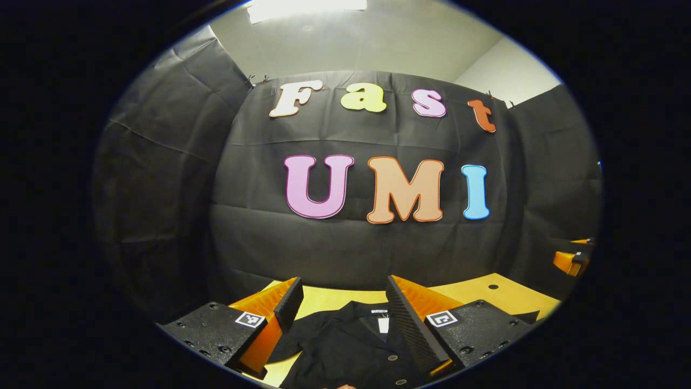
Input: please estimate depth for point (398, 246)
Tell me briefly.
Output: Roughly 63.3 centimeters from the viewpoint.
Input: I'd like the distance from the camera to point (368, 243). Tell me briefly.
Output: That's 64.4 centimeters.
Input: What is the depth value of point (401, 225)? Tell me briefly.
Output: It's about 63.9 centimeters away.
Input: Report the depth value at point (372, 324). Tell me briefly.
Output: Depth: 34.2 centimeters.
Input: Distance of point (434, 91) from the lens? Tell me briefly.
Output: Looks like 68.1 centimeters.
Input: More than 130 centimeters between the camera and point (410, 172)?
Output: no
